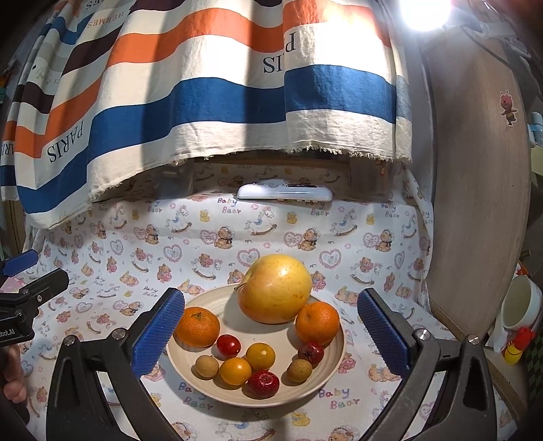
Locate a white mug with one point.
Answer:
[521, 307]

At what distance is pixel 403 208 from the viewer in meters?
0.31

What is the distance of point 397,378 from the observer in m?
0.15

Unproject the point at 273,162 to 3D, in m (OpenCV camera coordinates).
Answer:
(0.004, -0.142, 0.427)

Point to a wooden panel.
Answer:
(475, 204)

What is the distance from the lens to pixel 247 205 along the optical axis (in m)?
0.30

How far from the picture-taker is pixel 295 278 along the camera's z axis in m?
0.22

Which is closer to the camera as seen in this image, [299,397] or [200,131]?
[299,397]

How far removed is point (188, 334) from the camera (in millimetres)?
182

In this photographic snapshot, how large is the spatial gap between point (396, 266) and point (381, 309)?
278 millimetres

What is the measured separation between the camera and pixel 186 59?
194mm

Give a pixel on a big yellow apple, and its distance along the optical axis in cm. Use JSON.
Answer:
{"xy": [275, 293], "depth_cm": 21.5}

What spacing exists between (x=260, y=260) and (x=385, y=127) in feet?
0.77

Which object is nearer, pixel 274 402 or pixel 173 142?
pixel 274 402

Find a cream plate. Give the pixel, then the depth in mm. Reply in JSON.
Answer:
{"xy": [331, 365], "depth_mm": 165}

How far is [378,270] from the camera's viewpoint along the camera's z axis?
11.95 inches

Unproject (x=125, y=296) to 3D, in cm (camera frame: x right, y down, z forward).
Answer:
(-24.1, 11.2, 26.8)

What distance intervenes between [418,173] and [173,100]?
42.8 centimetres

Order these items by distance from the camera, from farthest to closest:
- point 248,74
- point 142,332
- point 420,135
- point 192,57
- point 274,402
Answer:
point 420,135
point 248,74
point 192,57
point 274,402
point 142,332

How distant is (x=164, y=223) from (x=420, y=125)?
50.2 cm

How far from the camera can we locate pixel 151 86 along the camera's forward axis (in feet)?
0.74

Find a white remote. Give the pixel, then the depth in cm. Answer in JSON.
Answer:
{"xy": [284, 193], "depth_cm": 29.2}
